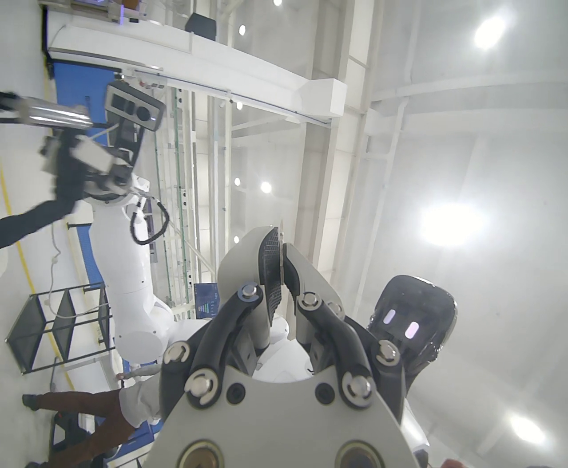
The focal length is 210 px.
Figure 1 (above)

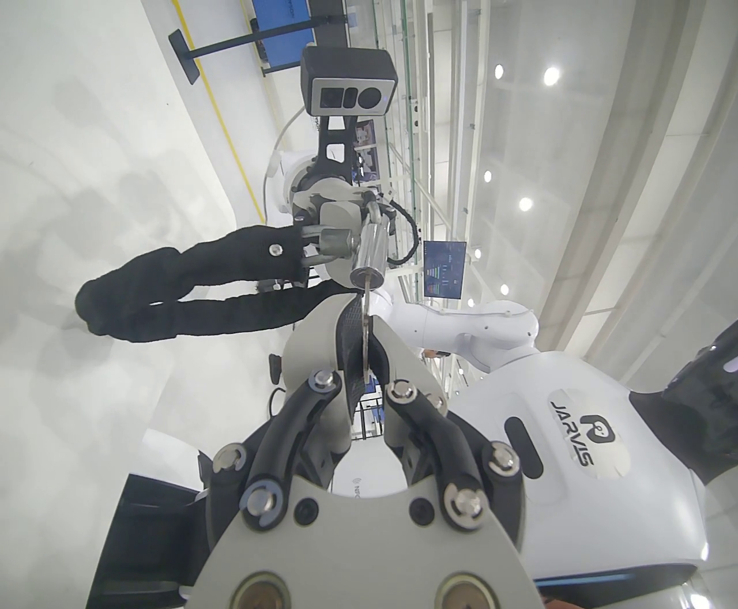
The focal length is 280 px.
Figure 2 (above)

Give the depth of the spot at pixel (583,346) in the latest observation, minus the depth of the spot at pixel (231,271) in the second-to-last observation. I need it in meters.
4.51 meters

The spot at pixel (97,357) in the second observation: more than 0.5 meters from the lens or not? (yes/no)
No

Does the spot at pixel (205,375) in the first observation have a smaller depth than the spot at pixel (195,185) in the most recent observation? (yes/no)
Yes

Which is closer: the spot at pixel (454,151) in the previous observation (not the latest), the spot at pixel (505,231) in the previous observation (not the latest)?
The spot at pixel (505,231) in the previous observation (not the latest)

